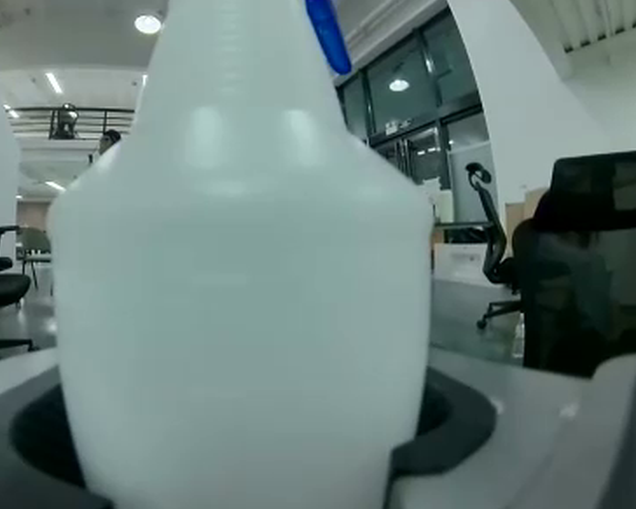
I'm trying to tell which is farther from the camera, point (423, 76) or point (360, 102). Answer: My answer is point (360, 102).
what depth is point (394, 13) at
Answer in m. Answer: 3.77 m.
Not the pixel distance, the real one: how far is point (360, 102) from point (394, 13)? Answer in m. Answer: They're about 2.07 m apart.
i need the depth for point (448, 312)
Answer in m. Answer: About 2.40 m.
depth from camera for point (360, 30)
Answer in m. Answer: It's about 4.19 m away.
